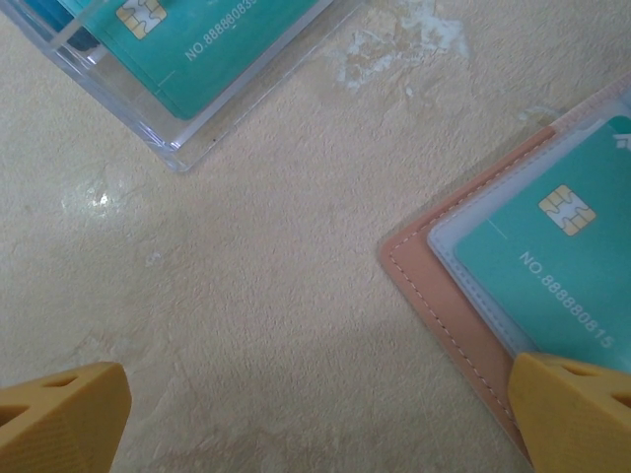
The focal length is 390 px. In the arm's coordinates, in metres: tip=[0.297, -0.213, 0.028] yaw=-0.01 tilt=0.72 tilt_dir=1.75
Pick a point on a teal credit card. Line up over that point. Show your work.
Teal credit card: pixel (550, 255)
Where the gripper would land: (322, 369)
Error right in the picture: about 0.059 m
Error up in the picture: about 0.029 m
Picture right, in the arm's axes = (cos(yaw), sin(yaw)) = (cos(-0.01), sin(-0.01)) = (1.000, -0.010)
Picture up, in the arm's axes = (-sin(yaw), cos(yaw)) = (0.010, 1.000)
Move = error right * picture right + error up * picture up = 0.059 * (1.000, -0.010) + 0.029 * (0.010, 1.000) = (0.059, 0.028) m
Target = tip + move = (0.297, -0.213) + (0.059, 0.028) = (0.356, -0.185) m
Length of the move = sqrt(0.059^2 + 0.028^2) = 0.065 m
Lined up already (within 0.02 m)? 0.065 >= 0.02, so no
